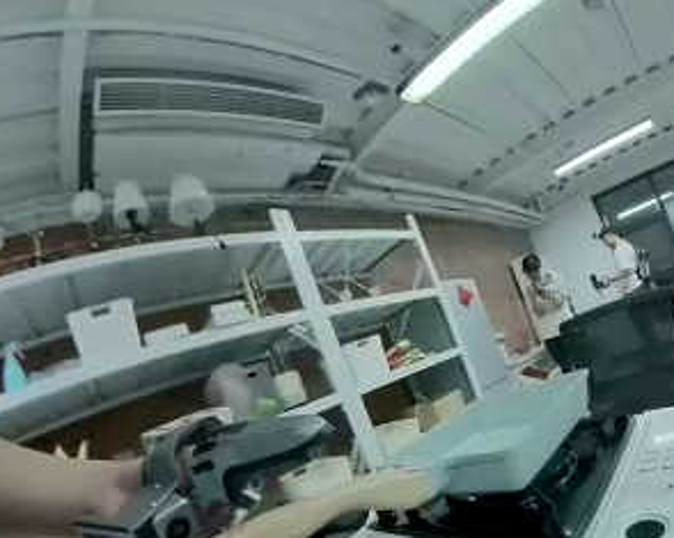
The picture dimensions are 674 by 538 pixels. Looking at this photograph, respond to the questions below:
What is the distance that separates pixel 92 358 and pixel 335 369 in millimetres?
1006

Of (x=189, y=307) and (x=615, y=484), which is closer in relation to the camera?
(x=615, y=484)

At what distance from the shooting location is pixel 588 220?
441.1 cm

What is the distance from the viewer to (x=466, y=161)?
3781 millimetres

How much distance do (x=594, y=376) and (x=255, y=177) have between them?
2.302 m

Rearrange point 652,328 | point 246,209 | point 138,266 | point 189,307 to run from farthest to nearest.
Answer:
point 246,209 > point 189,307 > point 138,266 > point 652,328

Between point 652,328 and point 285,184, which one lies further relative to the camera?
point 285,184

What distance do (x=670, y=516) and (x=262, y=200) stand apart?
2645 millimetres

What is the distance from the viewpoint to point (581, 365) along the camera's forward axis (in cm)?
115.3

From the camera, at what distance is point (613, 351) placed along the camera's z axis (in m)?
1.066

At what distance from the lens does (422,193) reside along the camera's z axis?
3.303m

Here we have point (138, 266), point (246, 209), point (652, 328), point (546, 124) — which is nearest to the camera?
point (652, 328)

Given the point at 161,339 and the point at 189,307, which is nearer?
the point at 161,339

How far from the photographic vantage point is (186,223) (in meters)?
1.762

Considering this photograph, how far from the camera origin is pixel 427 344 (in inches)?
94.85

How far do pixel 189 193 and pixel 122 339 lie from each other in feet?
2.374

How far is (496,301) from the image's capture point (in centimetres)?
386.7

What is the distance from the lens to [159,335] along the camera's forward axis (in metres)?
1.296

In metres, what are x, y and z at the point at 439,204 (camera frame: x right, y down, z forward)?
(0.987, -0.676, 3.539)

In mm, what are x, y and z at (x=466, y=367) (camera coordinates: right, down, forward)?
(853, 620, 2135)

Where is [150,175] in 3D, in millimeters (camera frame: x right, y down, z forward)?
(-1068, -586, 2071)

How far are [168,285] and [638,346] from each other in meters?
2.111

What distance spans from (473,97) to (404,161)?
892 mm
